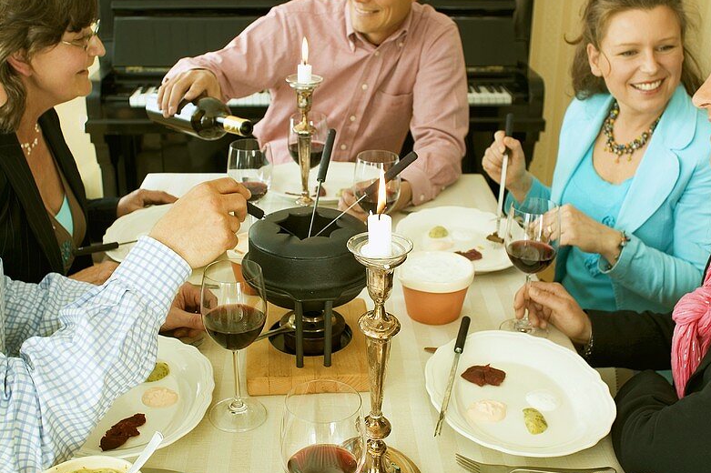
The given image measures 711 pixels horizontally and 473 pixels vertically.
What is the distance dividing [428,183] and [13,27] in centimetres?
108

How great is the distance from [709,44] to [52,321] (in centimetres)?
349

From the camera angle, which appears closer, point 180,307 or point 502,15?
point 180,307

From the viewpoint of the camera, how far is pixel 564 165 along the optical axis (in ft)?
7.21

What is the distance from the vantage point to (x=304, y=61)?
1.77 m

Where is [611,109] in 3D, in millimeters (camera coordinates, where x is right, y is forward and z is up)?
(723, 2112, 359)

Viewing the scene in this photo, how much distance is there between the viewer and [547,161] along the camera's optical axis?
14.0 ft

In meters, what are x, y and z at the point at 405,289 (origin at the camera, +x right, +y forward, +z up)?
(0.10, 1.46, -0.10)

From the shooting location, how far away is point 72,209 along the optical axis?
2022mm

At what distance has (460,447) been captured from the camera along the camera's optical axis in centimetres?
116

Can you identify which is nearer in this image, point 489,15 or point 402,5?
point 402,5

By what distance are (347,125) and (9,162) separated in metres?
1.32

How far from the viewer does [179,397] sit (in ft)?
4.04

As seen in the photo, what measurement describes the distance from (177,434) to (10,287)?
0.49m

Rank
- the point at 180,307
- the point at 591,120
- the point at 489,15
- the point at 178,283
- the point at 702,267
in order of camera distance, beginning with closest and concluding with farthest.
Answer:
1. the point at 178,283
2. the point at 180,307
3. the point at 702,267
4. the point at 591,120
5. the point at 489,15

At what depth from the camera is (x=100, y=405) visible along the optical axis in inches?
41.4

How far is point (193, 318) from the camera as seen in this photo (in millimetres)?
1401

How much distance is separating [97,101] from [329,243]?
2.25 metres

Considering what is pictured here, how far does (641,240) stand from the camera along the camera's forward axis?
188 cm

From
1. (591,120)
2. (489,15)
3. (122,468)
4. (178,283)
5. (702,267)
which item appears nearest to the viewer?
(122,468)

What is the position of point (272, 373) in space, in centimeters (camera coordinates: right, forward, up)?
(-14, 127, -23)

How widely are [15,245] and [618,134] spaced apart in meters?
1.56

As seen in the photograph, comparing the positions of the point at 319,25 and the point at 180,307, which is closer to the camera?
the point at 180,307
